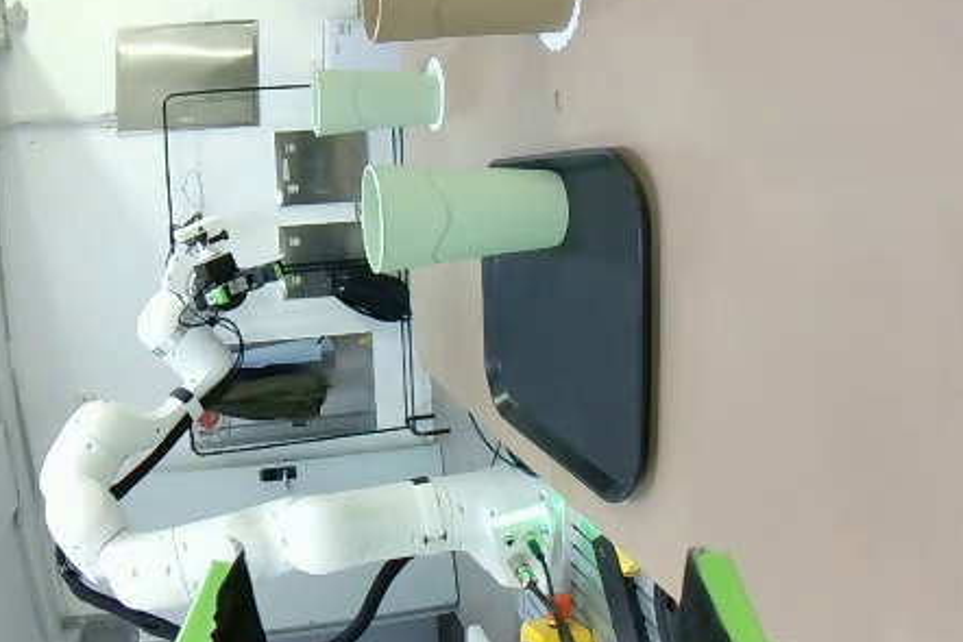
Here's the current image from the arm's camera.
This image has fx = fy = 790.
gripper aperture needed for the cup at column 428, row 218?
6.9 cm
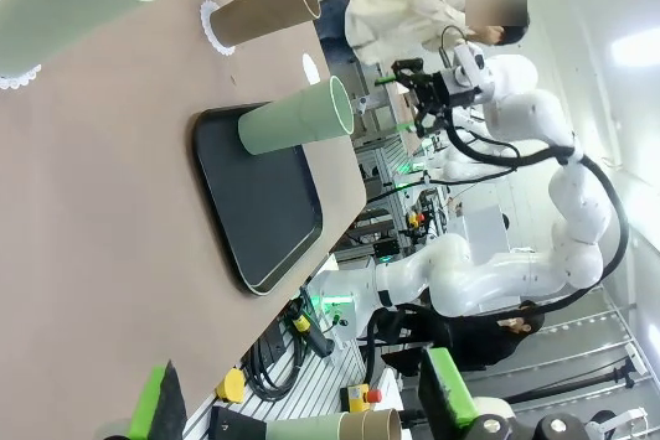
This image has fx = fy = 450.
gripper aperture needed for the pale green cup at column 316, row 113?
7.1 cm
